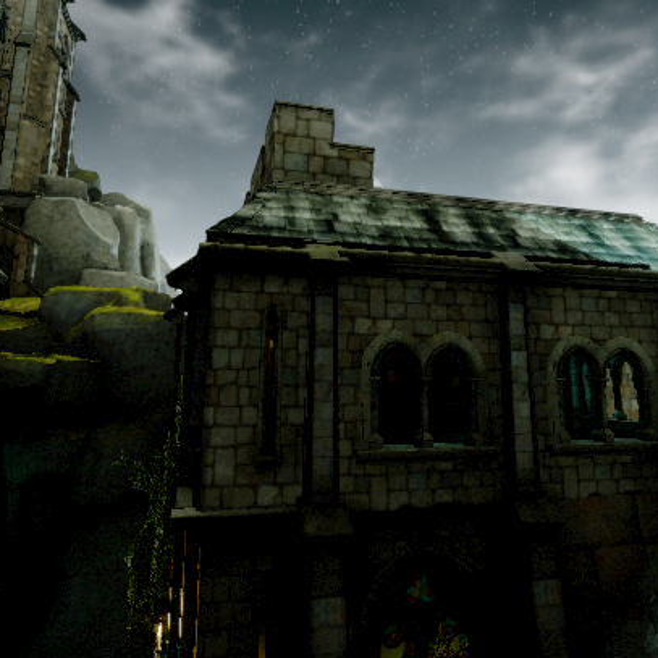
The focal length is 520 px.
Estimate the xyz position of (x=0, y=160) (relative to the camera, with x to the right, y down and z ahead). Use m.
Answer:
(-18.52, -9.61, 28.33)

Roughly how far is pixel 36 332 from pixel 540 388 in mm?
20034

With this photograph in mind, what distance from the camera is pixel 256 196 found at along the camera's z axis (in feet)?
32.6

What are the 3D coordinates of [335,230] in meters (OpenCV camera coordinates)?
(0.13, -1.91, 9.61)

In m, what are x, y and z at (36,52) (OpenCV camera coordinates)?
(-17.89, -16.99, 29.92)

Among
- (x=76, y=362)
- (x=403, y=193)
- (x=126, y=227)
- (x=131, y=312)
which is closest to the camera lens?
(x=403, y=193)

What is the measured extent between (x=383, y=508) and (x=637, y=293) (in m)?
6.90

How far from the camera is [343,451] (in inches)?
353

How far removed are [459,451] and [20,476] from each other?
56.3 feet

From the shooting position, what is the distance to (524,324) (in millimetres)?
9862

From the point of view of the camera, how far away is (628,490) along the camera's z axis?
33.9ft

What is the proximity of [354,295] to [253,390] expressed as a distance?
7.88 ft

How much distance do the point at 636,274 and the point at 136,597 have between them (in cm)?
1703

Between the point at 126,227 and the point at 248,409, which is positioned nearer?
the point at 248,409

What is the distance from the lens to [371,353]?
9197 millimetres

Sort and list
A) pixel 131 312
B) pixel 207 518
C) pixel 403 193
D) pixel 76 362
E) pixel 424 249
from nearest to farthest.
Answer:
pixel 207 518 < pixel 424 249 < pixel 403 193 < pixel 76 362 < pixel 131 312

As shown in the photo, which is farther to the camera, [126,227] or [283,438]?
[126,227]

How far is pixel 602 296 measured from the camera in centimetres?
1056

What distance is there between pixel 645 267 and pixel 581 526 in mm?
5508

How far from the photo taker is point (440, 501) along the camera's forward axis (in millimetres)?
9351

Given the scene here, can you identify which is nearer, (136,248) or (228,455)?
(228,455)

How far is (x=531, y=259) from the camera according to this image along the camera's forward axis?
10354 mm

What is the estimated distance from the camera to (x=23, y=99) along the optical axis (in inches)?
1134
